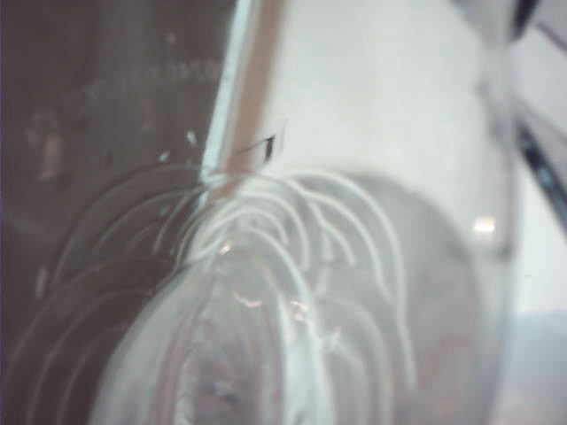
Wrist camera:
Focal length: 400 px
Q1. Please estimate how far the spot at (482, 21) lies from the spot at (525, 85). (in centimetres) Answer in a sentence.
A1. They're about 5.1 cm apart.

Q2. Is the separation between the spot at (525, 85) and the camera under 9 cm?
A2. no

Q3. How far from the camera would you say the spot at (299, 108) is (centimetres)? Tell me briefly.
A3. Roughly 34.9 cm.

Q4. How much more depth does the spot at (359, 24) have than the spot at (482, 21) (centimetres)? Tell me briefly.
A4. Close to 10.0 cm.

